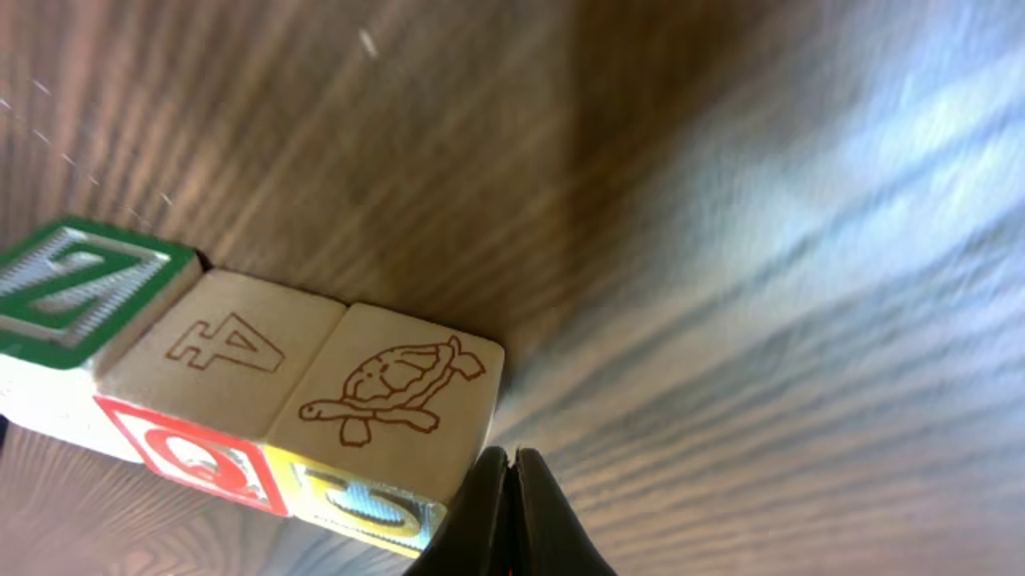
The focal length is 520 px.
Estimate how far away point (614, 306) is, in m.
0.083
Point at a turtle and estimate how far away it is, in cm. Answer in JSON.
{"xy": [404, 375], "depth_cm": 8.9}
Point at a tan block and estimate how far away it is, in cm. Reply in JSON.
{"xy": [197, 389], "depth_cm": 8.4}
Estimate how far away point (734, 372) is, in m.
0.086
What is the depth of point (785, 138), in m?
0.059
